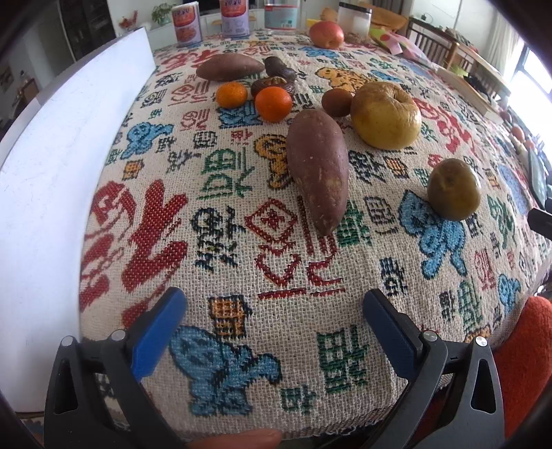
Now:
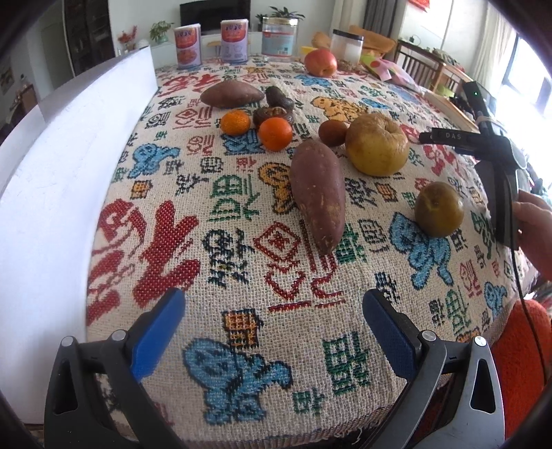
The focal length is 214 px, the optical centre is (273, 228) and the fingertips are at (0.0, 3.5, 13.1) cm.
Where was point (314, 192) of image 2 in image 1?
[311, 164]
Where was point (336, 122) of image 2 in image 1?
[341, 91]
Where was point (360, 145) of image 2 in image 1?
[366, 114]
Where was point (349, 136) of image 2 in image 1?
[354, 104]
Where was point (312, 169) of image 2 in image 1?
[309, 138]
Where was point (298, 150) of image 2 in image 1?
[296, 119]
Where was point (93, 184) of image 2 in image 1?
[85, 169]
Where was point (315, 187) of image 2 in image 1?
[312, 159]
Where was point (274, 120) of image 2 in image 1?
[272, 89]
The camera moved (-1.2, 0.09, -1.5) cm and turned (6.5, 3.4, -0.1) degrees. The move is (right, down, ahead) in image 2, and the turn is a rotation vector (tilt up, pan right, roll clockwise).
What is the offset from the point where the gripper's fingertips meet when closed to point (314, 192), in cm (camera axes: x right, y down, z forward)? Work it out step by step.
Same point in image 1: (311, 164)
Lens distortion: small
With the camera's turn undone = (311, 164) rotated by (-6.5, -3.4, 0.1) degrees = (297, 190)
Disparity in x = 297 − 314 = -17 px
Pixels from centre = 297 − 273 = 24 px
Depth = (focal length × move right − pixels from centre × move ahead) / disparity = (214 × (-1.2) − 24 × (-1.5)) / (-17) = (-256.8 − (-36)) / (-17) = -220.8 / (-17) = 13.0 cm
Right of the camera ≈ 2.6 cm
Down from the camera ≈ -2.3 cm
From the fingertips = (right, down, depth) − fingertips = (2.6, -2.3, 13.0) − (0.0, 3.5, 13.1) = (2.6, -5.8, -0.1) cm
Is that point where the fingertips would close? no
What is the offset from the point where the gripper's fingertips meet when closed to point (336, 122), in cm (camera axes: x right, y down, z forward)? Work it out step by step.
Same point in image 1: (341, 91)
Lens distortion: too large to triangulate
Depth ≈ 19.6 cm
Right of the camera ≈ 6.6 cm
Down from the camera ≈ -11.1 cm
From the fingertips = (right, down, depth) − fingertips = (6.6, -11.1, 19.6) − (0.0, 3.5, 13.1) = (6.6, -14.6, 6.5) cm
Is that point where the fingertips would close? no
